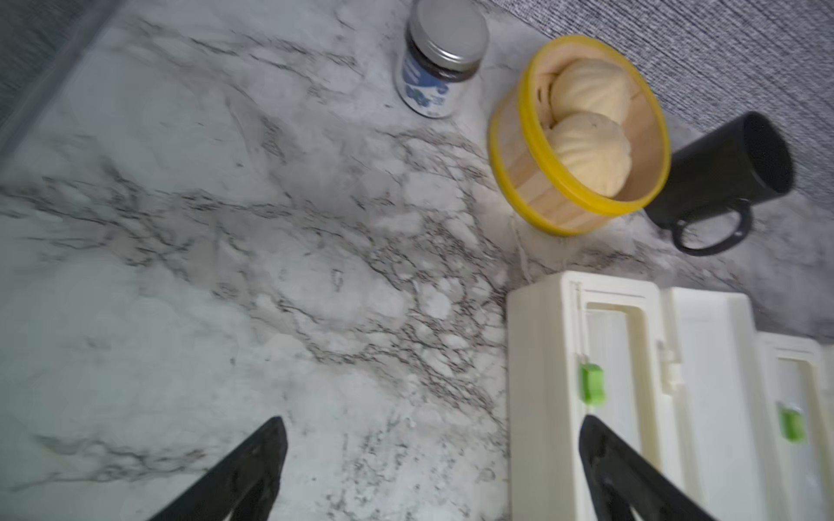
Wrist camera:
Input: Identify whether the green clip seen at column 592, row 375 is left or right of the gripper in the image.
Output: right
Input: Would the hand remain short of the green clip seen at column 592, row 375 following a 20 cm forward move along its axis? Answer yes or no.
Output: No
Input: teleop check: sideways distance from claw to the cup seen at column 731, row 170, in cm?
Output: right by 27.7
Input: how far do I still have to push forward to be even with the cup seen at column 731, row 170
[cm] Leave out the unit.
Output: 21.0
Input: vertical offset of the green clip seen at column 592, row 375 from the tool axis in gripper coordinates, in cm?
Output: down by 5.1
